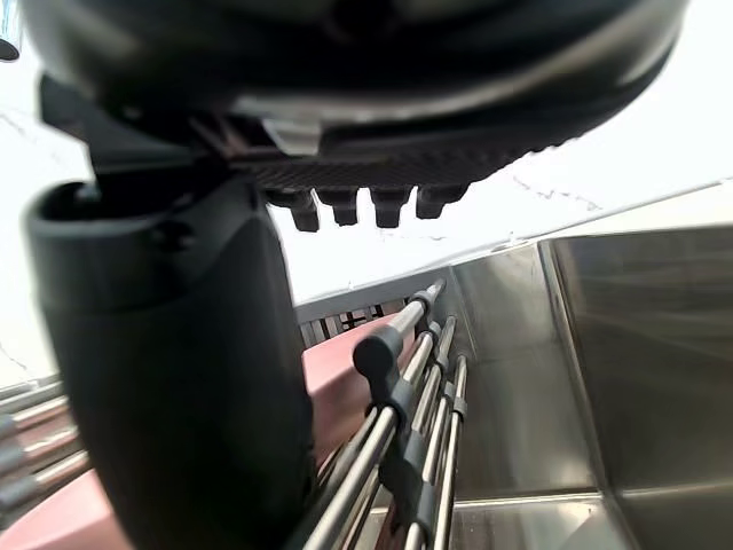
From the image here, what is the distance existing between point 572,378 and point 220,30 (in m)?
0.290

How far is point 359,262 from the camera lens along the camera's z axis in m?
0.438

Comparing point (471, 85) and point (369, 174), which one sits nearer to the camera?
point (471, 85)

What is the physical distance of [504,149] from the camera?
0.208ft

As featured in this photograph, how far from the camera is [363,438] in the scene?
8.8 centimetres

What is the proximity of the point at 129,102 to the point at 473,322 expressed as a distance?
254mm

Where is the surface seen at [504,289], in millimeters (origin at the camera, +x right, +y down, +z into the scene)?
(100, 8, 258)

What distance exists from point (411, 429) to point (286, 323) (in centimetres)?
6.6

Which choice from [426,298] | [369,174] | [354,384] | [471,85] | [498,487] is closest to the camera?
[471,85]

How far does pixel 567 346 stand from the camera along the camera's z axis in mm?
249

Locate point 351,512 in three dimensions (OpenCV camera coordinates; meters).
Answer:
(-0.004, 0.045, 0.067)

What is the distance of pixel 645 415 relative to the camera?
9.17 inches

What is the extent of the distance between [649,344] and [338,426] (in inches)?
8.71

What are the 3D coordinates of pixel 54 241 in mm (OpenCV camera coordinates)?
(-40, -5, 43)

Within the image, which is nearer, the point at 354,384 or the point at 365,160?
the point at 365,160

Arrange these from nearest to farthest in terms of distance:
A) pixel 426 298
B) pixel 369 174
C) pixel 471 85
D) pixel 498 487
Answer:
pixel 471 85 → pixel 369 174 → pixel 426 298 → pixel 498 487

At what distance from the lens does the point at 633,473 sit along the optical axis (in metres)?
0.249

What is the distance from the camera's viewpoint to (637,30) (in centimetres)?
4.1

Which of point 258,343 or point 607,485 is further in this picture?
point 607,485

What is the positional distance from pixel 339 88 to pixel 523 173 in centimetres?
37.1

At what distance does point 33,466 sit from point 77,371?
9.40 inches

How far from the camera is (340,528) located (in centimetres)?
6.2

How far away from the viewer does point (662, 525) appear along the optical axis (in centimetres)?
22.3
